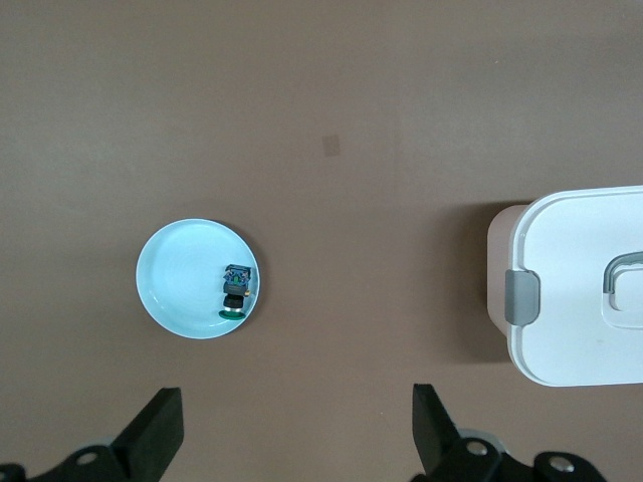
1. how far is it the light blue plate near (176, 281) to the blue-green switch near (236, 291)
about 10.4 centimeters
2. Quick check: how far is the point at (414, 379) from the point at (402, 222)?
about 25.5 centimeters
3. How far does the light blue plate near (176, 281) lie from the point of view of this shot?
about 60.0 centimeters
4. Which is farther away in this picture, the point at (606, 221) or the blue-green switch near (236, 291)?
the blue-green switch near (236, 291)
